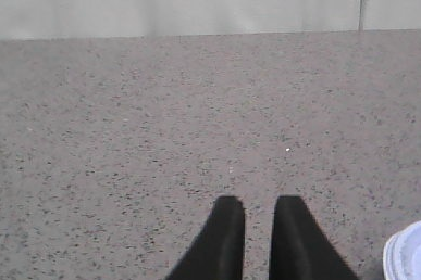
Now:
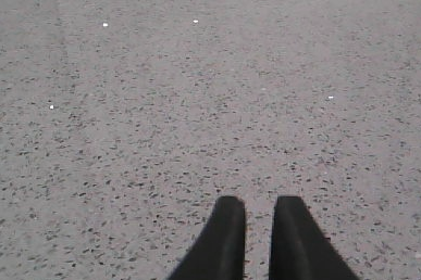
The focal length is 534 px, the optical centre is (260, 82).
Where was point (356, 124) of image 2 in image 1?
hidden
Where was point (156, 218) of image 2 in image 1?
out of view
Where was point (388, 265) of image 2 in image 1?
out of view
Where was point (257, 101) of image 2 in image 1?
[184, 231]
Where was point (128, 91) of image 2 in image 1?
[51, 224]
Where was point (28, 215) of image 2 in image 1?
out of view
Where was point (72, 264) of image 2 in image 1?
out of view
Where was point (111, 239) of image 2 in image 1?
out of view
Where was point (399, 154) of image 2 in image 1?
out of view
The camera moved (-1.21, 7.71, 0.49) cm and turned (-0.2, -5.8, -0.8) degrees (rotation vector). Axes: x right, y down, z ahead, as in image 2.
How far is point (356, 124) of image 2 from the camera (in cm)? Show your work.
In image 1: hidden, so can't triangulate
Estimated depth ≈ 30.1 cm
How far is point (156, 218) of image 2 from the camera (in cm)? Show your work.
In image 1: out of view, so can't triangulate
Estimated depth ≈ 23.0 cm
